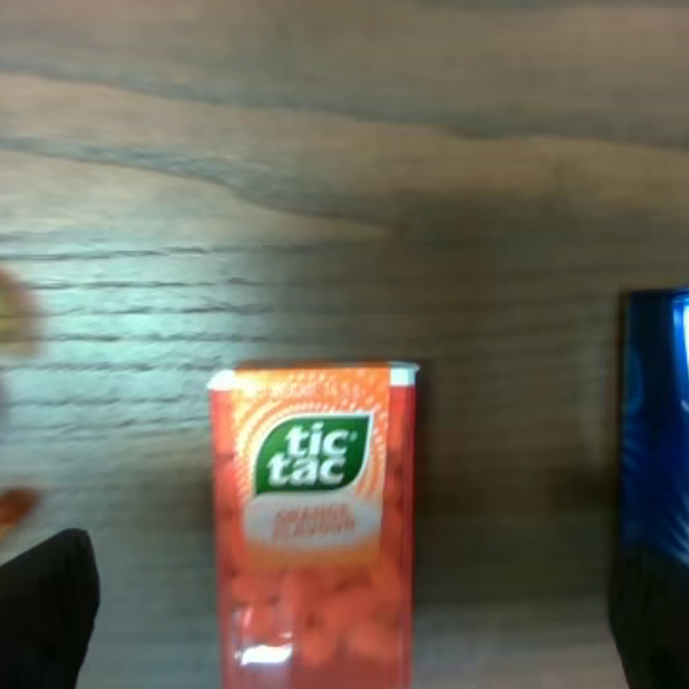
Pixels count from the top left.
Compute the left/right, up/down and forward/back components of the move to the orange box at (312, 422), in the hand frame. Answer in a sentence.
=> Seen from the gripper's frame, the fingertips reach the orange box at (312, 422) by moving 0.6 centimeters to the left, 1.7 centimeters up and 1.8 centimeters forward.
